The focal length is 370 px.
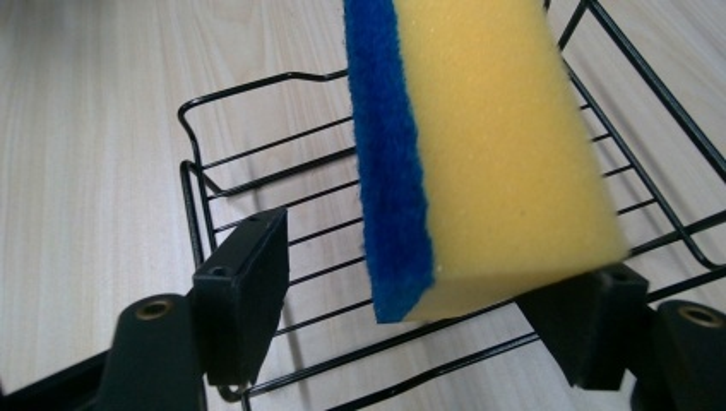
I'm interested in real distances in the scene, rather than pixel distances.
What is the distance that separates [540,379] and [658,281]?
0.075 meters

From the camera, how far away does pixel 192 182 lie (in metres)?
0.221

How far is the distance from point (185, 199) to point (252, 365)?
11.1 cm

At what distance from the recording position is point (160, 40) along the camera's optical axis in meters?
0.269

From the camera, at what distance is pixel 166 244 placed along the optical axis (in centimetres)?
20.8

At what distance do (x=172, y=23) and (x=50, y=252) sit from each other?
0.178 meters

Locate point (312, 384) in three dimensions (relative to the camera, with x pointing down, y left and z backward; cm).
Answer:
(8.4, 2.3, -17.5)

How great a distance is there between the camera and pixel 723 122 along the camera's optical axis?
202mm

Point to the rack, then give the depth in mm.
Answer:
(259,172), 220 mm

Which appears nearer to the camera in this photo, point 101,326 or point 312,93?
point 101,326

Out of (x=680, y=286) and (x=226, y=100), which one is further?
(x=226, y=100)

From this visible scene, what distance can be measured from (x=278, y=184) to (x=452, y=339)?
4.94 inches

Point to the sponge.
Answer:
(487, 154)

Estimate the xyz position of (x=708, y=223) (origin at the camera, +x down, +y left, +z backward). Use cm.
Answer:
(0.7, -13.6, -14.5)

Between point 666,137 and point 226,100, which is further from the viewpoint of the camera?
point 226,100

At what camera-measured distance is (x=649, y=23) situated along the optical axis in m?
0.231

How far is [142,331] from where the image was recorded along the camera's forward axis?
0.200ft

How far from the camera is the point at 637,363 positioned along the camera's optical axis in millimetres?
66

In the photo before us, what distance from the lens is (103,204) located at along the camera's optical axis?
0.729 ft
